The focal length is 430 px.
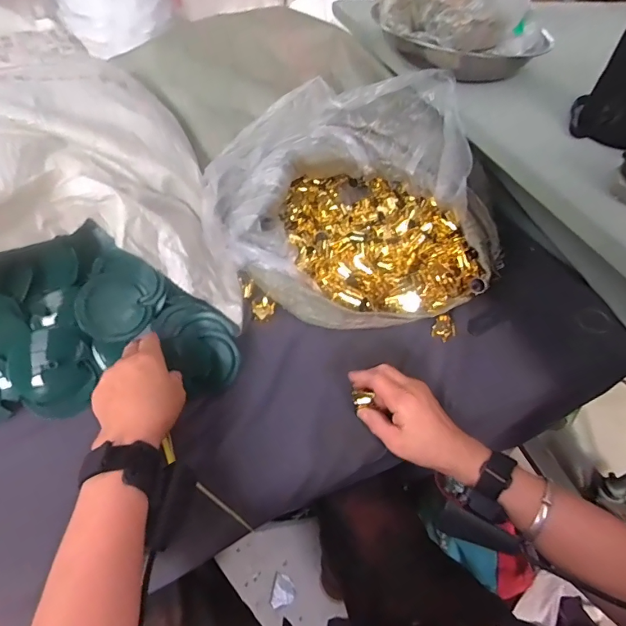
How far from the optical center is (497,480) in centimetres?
40.0

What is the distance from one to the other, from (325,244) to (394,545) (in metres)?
0.369

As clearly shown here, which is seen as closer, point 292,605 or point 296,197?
point 296,197

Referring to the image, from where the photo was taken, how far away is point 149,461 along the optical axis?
0.344 m

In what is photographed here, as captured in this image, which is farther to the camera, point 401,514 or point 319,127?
point 319,127

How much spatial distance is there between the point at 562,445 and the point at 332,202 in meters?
0.746

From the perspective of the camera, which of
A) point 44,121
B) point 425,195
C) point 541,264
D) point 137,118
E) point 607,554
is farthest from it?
point 541,264

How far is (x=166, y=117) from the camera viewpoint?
60.0cm

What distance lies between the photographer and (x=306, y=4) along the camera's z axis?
3.761ft

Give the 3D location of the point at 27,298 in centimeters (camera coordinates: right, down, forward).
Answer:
(-31.9, -1.7, 48.1)

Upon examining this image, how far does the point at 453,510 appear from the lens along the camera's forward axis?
15.39 inches

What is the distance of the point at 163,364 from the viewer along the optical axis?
0.411m

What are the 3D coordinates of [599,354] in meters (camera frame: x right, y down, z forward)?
(0.413, 0.059, 0.619)

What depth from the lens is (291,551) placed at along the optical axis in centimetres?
80.2

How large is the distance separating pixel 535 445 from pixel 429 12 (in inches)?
28.82

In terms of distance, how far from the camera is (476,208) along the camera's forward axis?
1.953 ft

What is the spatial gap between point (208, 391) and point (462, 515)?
0.915 feet

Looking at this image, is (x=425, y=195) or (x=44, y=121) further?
(x=425, y=195)

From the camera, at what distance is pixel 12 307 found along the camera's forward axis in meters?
0.463

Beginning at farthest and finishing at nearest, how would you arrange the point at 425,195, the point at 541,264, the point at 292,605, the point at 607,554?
the point at 292,605, the point at 541,264, the point at 425,195, the point at 607,554

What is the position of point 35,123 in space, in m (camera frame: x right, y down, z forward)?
(-0.293, -0.200, 0.455)

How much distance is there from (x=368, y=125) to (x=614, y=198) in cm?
31.8

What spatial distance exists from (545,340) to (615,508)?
0.496 meters
